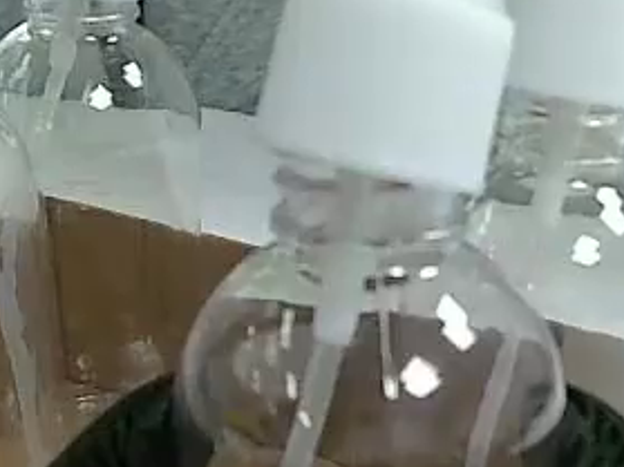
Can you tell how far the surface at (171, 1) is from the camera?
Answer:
43.3 centimeters
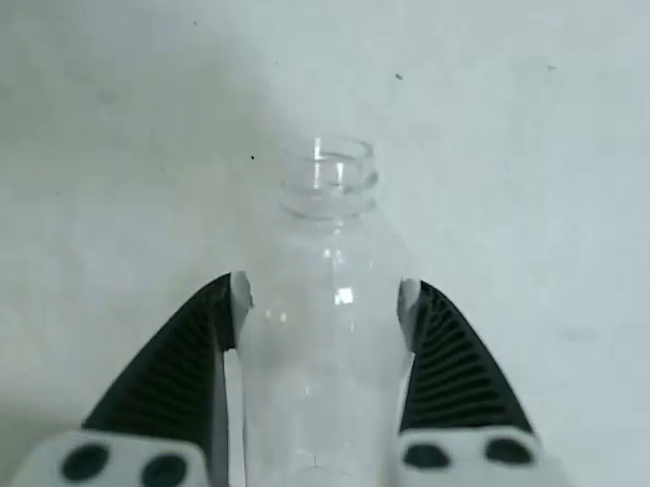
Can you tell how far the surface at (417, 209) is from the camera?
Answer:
17.3 centimeters
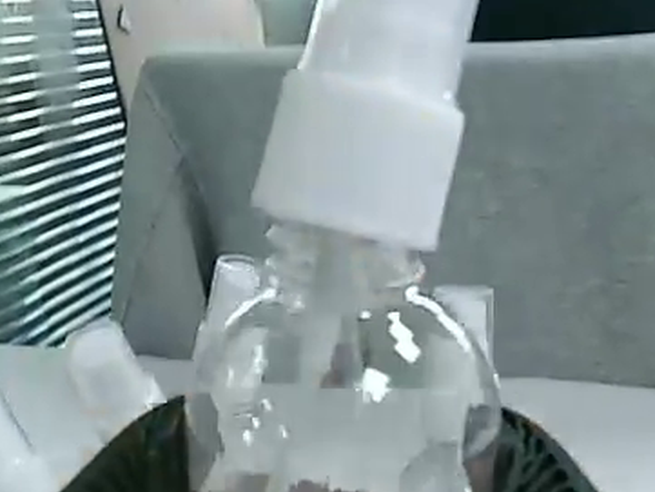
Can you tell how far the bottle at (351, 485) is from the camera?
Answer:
10.8 centimeters
